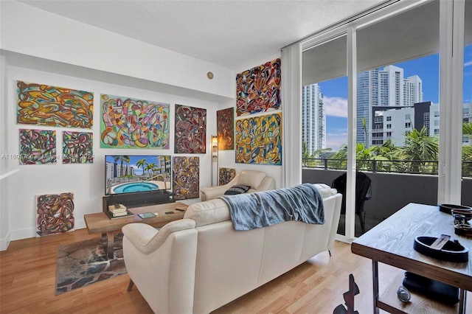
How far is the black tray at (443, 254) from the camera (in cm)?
100.2
